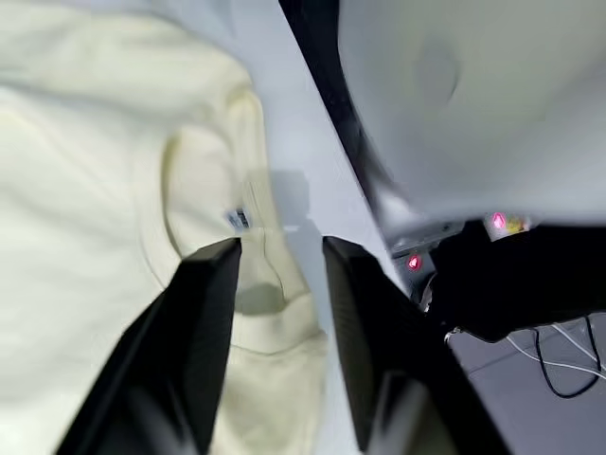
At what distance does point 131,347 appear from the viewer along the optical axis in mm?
63

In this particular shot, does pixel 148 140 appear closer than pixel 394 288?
No

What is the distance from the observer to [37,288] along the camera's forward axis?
170 millimetres

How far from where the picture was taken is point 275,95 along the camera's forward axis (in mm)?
220

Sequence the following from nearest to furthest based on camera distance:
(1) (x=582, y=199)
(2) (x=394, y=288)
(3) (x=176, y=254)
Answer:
(2) (x=394, y=288) < (1) (x=582, y=199) < (3) (x=176, y=254)

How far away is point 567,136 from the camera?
87 millimetres

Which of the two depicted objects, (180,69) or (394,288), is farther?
(180,69)

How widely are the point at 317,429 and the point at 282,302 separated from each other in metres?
0.066

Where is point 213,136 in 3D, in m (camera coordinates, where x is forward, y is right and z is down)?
(0.200, -0.064, -0.073)

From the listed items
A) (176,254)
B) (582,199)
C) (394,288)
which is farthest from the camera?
(176,254)

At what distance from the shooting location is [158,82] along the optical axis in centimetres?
21.4

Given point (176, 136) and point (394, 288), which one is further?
point (176, 136)

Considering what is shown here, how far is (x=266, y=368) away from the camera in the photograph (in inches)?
6.04

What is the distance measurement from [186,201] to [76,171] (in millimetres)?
74

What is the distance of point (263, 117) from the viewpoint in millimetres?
212

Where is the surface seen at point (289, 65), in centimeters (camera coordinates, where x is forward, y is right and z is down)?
(23.1, -1.3, -14.1)

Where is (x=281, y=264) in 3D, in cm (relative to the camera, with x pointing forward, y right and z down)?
(17.5, -1.4, 1.4)

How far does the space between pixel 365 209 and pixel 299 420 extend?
0.130 meters

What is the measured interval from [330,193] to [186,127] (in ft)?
0.359

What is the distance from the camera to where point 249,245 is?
0.582 feet

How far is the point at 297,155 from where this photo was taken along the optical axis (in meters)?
0.203

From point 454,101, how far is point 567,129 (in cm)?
4.1

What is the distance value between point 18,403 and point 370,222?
0.224 m
